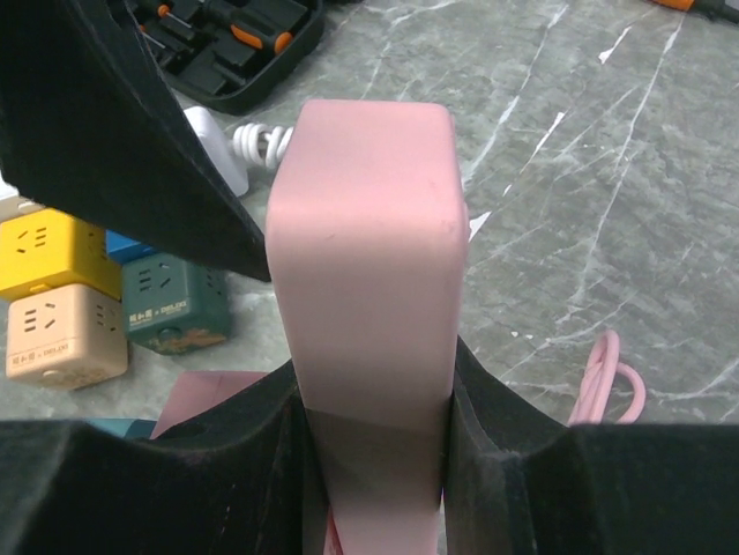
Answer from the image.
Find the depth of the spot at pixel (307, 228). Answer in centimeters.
6.7

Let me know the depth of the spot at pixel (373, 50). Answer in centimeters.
46.3

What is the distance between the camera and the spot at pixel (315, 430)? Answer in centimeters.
9.8

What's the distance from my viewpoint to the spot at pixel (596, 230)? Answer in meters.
0.372

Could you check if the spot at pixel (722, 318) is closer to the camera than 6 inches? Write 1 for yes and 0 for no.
0

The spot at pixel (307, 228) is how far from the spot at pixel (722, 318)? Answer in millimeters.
375

